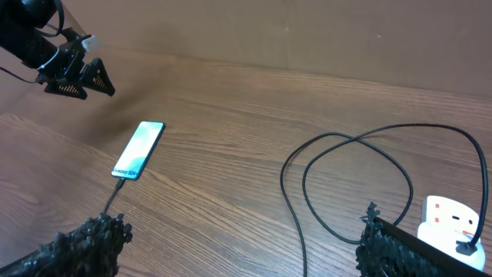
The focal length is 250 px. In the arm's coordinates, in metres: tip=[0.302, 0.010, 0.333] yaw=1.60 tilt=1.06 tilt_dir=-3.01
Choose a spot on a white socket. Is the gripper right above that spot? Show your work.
White socket: at (450, 219)
Spot straight below the gripper: below the picture
Error right in the picture ~ 0.245 m
Error up in the picture ~ 0.087 m
Picture right, in the arm's axes = (cos(yaw), sin(yaw)) = (cos(1.60), sin(1.60)) = (-0.029, 1.000)
Picture up, in the arm's axes = (-sin(yaw), cos(yaw)) = (-1.000, -0.029)
Move = error right * picture right + error up * picture up = 0.245 * (-0.029, 1.000) + 0.087 * (-1.000, -0.029) = (-0.094, 0.242) m
New position = tip + move = (0.302, 0.010) + (-0.094, 0.242) = (0.208, 0.252) m
Length of the move = sqrt((-0.094)**2 + 0.242**2) = 0.260 m
Lined up (within 0.02 m)? 0.260 >= 0.02, so no
